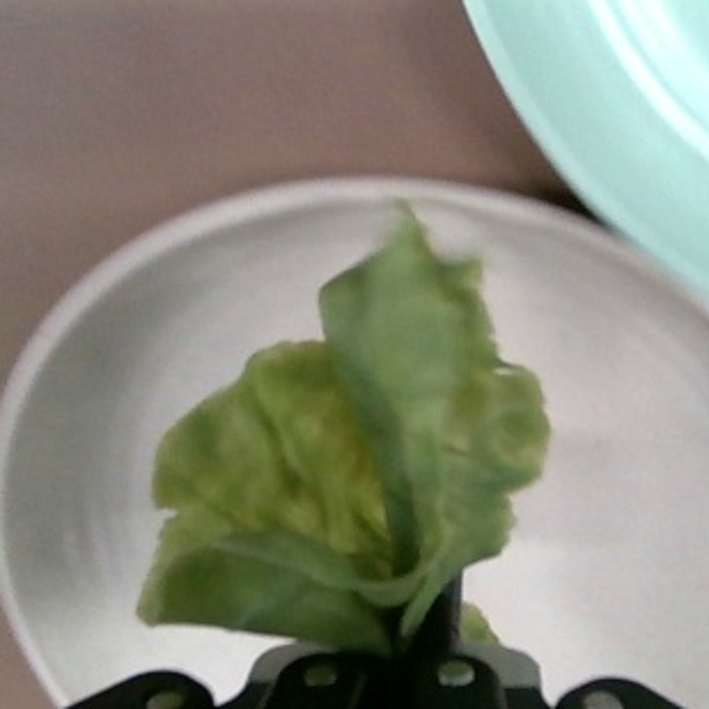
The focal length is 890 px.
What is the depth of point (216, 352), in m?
0.20
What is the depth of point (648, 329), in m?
0.17
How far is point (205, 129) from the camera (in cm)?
18.1
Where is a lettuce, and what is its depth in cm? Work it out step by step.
Position in the image: (338, 482)
Edges: (197, 622), (495, 343)
Size in pixels = √((495 − 197)² + (622 − 343)²) = 408 px
Physical size ≈ 6.4 cm
Depth = focal length × physical size / size in pixels = 890 × 6.4 / 408 = 14.0 cm
